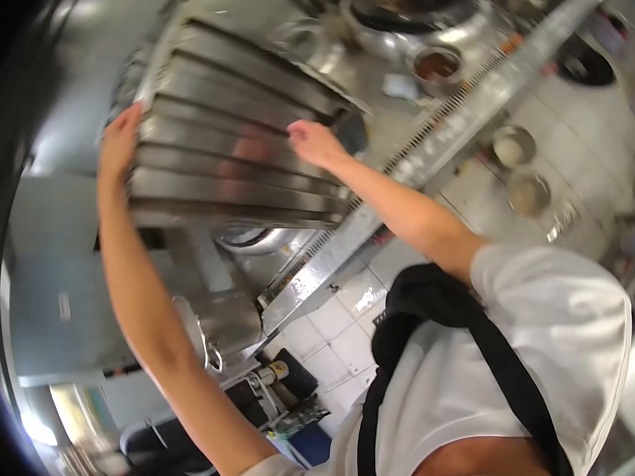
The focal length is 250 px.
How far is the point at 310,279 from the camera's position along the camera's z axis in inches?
30.67

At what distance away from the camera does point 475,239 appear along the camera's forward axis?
0.305 meters

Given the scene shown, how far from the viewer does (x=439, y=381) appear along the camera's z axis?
0.581 ft

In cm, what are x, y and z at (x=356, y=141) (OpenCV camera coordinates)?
(10.3, -26.8, 66.4)

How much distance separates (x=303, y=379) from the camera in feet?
6.012

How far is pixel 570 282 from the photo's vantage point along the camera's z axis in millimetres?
116

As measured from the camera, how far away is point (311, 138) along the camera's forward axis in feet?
1.371

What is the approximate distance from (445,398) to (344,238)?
0.550m

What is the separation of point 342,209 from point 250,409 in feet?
4.778

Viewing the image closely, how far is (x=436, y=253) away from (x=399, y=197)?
0.331 ft

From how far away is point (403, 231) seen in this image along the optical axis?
372 mm

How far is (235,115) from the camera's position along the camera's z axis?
1.563ft

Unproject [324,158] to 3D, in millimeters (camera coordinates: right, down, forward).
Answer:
(10, -133, 412)

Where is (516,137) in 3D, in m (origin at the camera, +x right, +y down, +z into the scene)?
(0.928, -0.491, 0.854)

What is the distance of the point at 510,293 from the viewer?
0.170 m
